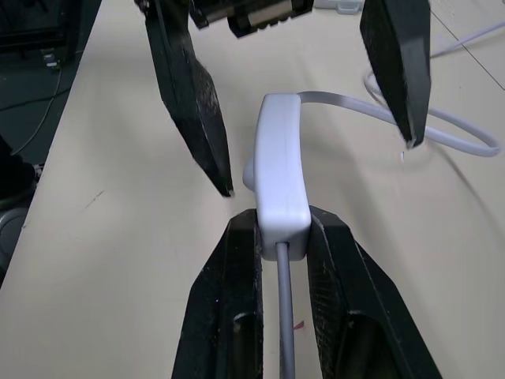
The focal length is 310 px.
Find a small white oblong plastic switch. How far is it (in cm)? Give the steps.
Position in the image: (279, 185)
Endpoints: (254, 179), (302, 175)
Size in pixels = √((302 - 254)² + (179 - 175)²) = 48 px
True size ≈ 1.4 cm
Depth = focal length × true size / size in pixels = 310 × 1.4 / 48 = 9.0 cm
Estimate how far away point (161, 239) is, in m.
0.187
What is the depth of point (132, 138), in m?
0.233
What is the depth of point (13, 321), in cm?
16.0
